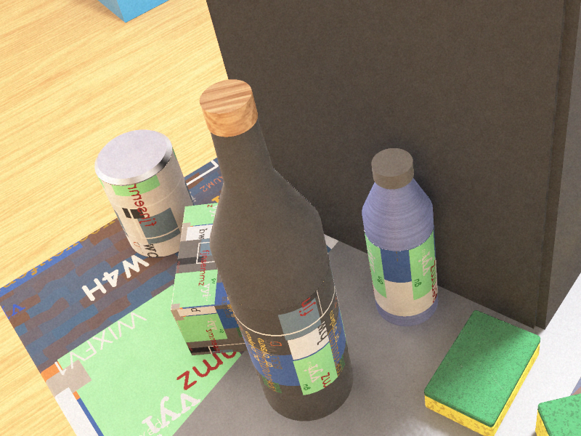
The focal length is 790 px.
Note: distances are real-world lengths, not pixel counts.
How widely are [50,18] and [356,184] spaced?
2.231m

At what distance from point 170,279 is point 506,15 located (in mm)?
425

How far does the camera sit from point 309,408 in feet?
2.027

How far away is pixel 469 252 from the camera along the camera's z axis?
63.8 centimetres

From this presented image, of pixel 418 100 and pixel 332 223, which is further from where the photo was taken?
pixel 332 223

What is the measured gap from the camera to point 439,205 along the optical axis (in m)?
0.621

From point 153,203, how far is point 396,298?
240 mm

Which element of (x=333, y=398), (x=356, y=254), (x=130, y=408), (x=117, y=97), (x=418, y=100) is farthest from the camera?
(x=117, y=97)

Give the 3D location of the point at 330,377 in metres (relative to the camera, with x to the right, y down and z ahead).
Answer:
(0.030, 0.121, 0.600)

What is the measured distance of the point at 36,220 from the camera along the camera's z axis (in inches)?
77.23

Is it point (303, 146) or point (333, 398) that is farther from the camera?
point (303, 146)

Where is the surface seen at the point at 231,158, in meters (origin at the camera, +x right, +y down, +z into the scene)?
(-0.034, -0.034, 0.456)

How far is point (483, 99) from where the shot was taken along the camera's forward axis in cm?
51.6

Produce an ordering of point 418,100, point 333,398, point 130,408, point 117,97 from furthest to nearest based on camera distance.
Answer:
point 117,97
point 130,408
point 333,398
point 418,100

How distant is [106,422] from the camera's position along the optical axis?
2.179ft

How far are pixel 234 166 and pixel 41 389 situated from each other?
1.301 m

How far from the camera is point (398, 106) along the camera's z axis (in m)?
0.572

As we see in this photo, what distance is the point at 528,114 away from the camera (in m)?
0.500

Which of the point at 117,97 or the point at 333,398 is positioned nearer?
the point at 333,398

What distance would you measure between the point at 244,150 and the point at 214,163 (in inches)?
16.40

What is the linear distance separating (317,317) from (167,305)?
0.773 feet

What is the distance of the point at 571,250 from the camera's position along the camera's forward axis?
623mm

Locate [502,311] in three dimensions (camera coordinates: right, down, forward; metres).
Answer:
(0.179, 0.079, 0.665)
